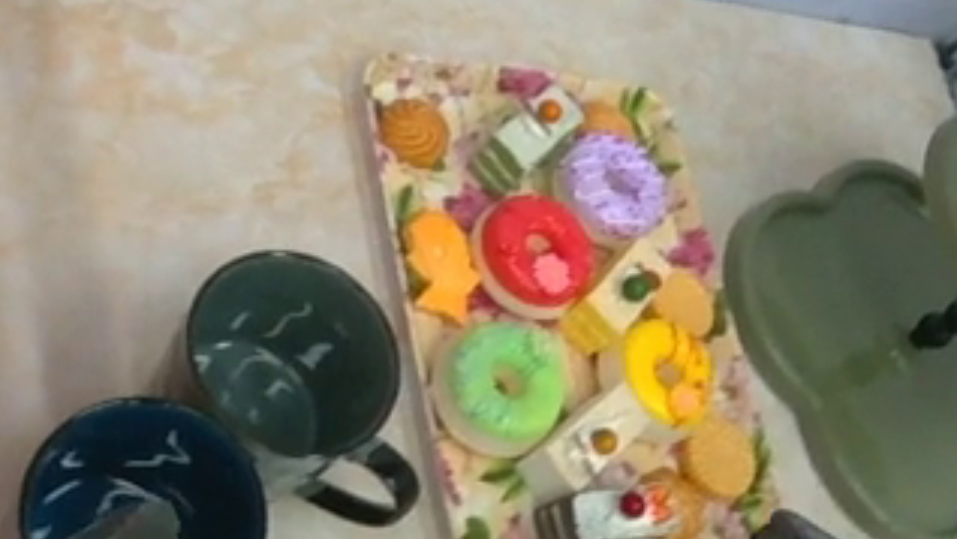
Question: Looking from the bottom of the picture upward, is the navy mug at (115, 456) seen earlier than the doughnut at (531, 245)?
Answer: Yes.

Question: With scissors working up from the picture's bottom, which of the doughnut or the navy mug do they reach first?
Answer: The navy mug.

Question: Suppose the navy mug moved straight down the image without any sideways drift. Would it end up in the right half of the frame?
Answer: No.

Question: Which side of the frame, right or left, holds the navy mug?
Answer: Left.

